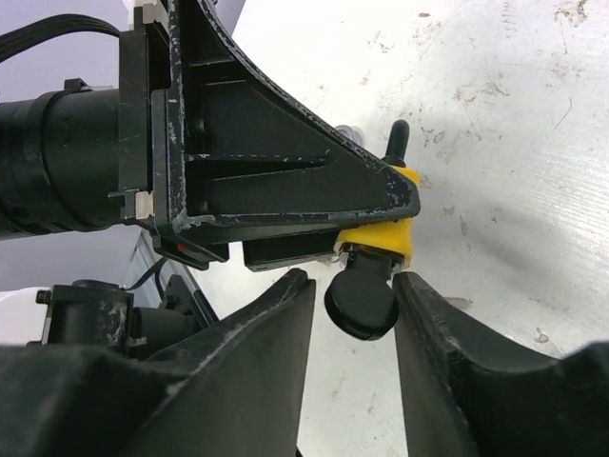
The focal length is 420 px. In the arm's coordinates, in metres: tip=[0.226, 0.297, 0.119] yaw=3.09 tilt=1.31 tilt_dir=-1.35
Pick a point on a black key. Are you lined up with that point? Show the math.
Black key: at (361, 305)
Going straight down, the gripper lands at: (503, 308)
Offset right in the image ≈ 0.016 m, ignoring height (the point only appears left of the landing spot because of the viewpoint)
Offset up in the image ≈ -0.012 m
Image right, in the arm's axes = (cos(yaw), sin(yaw)) = (cos(3.09), sin(3.09)) = (-0.999, 0.052)
Image up, in the arm's axes = (-sin(yaw), cos(yaw)) = (-0.052, -0.999)
Move = offset right * image right + offset up * image up = 0.016 * (-0.999, 0.052) + (-0.012) * (-0.052, -0.999) = (-0.015, 0.013) m
Target = tip + move = (0.226, 0.297) + (-0.015, 0.013) = (0.211, 0.310) m
Length of the move = sqrt((-0.015)^2 + 0.013^2) = 0.01985 m
Lined up (within 0.02 m)? 0.01985 < 0.02, so yes
